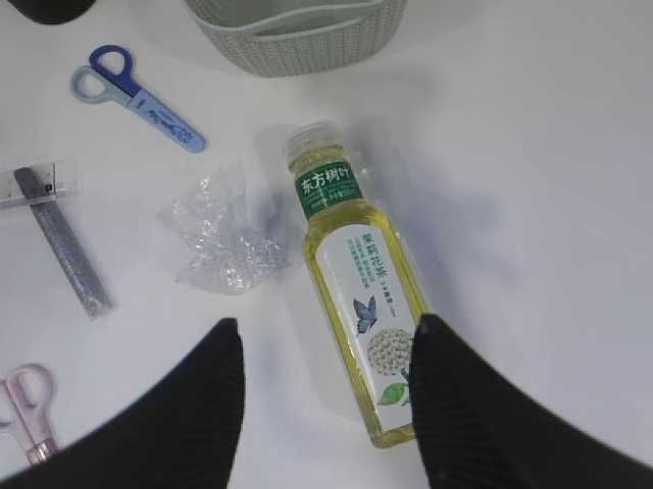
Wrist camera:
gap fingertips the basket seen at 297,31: 238 mm.
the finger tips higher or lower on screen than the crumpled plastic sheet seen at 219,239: Lower.
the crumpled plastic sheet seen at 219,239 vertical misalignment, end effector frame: Down 90 mm.
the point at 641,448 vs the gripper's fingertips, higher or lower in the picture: Lower.
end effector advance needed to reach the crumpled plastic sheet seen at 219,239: 236 mm.
